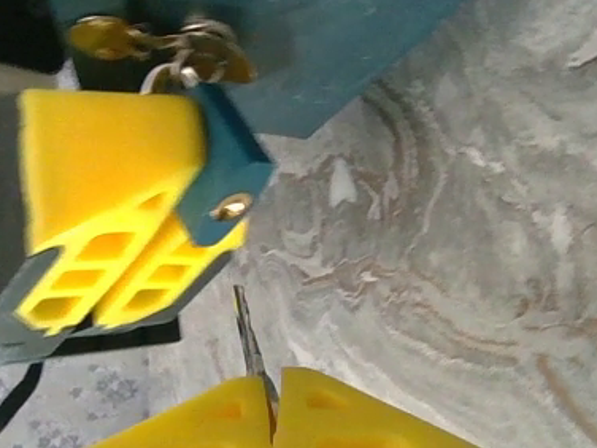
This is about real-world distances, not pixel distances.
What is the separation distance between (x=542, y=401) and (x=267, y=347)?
186 mm

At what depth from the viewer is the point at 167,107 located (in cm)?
10.0

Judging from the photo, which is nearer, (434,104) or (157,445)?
(157,445)

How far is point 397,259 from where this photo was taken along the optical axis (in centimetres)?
18.8

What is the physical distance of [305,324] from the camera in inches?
10.20

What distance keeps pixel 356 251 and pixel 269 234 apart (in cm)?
9.4

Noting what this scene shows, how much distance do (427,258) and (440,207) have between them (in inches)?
0.60

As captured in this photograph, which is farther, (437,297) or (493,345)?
(437,297)

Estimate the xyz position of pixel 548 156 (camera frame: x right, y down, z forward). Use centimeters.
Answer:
(5.1, -1.4, 12.9)

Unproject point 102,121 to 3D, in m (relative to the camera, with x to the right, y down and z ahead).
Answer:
(-0.031, -0.016, 0.096)

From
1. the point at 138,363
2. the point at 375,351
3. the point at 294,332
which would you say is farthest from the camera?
the point at 138,363

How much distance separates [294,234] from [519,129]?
14.4 cm

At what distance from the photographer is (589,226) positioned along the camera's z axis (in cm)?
12.0

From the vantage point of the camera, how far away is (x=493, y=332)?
14.8 centimetres

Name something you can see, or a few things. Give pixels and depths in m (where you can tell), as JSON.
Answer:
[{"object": "padlock", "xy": [202, 53], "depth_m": 0.111}, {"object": "key", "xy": [246, 339]}]

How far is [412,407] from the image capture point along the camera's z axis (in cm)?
18.2

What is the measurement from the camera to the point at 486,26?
14.6 centimetres

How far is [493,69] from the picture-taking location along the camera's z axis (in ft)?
0.475
